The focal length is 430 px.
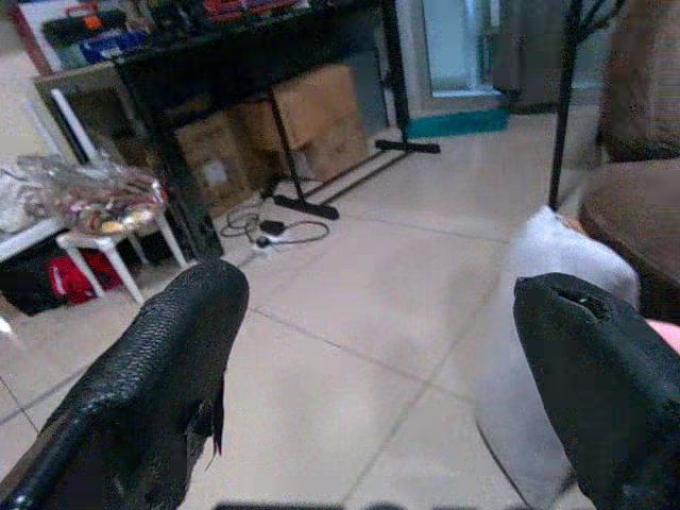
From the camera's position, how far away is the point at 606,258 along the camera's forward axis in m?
0.537

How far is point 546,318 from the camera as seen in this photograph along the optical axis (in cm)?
8.5

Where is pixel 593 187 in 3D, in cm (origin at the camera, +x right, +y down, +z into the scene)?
(40.8, -10.9, 71.7)

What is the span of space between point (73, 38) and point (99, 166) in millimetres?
578

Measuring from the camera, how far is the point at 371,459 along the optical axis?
2.600ft

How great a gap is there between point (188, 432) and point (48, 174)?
1517mm

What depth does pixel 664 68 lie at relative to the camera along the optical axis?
2.132 ft

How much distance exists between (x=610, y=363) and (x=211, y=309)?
0.068 m

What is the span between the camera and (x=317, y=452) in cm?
82.5

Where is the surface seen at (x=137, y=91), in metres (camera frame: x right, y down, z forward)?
(-0.586, -0.456, 1.220)

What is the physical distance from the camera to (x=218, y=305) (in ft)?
0.270

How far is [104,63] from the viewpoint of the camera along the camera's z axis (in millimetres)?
1187

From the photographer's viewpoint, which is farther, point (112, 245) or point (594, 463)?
point (112, 245)

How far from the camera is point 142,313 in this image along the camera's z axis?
0.073 m

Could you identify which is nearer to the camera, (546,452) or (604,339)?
(604,339)

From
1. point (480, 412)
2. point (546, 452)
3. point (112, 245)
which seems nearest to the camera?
point (546, 452)

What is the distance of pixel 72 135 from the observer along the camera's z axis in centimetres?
154.5

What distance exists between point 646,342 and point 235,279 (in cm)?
7.6

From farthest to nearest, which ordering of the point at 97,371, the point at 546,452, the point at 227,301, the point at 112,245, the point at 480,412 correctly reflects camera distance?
the point at 112,245 > the point at 480,412 > the point at 546,452 > the point at 227,301 > the point at 97,371

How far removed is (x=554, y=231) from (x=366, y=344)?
1.712 feet

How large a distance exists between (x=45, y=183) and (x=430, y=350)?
48.42 inches

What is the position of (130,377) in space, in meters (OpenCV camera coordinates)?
(-0.030, 0.017, 0.061)
